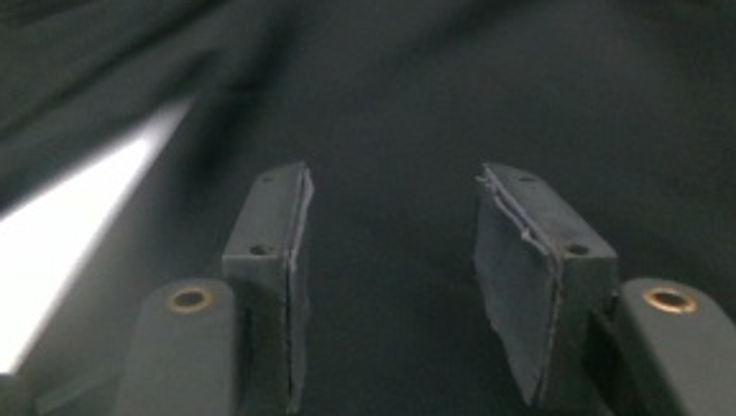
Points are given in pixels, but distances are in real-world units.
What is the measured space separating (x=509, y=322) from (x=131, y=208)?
0.118 metres

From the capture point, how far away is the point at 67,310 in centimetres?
14.8

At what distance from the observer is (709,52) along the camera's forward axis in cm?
17.4

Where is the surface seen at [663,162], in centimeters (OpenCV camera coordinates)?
(8.2, -1.3, 15.7)

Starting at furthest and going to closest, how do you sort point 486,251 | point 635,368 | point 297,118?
point 297,118 → point 486,251 → point 635,368

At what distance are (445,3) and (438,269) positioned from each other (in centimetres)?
9.7

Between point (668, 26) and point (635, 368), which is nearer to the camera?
point (635, 368)

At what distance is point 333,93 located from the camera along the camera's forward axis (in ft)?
0.577

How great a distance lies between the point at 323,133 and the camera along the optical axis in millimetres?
169

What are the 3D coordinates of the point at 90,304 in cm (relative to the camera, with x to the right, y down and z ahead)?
(-7.5, 2.6, 14.8)

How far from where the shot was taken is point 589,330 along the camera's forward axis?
7.5cm

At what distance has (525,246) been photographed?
0.083 metres

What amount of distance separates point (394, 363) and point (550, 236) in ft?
0.231

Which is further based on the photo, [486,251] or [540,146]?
[540,146]

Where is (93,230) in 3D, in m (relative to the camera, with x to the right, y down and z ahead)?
(-0.080, 0.007, 0.159)

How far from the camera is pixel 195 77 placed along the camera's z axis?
0.595 ft

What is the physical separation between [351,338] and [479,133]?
0.230 feet

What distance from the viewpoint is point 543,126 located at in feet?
0.542

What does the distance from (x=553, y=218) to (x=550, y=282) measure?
0.040 ft

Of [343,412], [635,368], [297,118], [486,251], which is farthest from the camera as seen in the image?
[297,118]

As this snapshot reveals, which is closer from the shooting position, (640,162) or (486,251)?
(486,251)

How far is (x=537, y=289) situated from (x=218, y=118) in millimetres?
125

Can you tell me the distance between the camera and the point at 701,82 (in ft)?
0.553
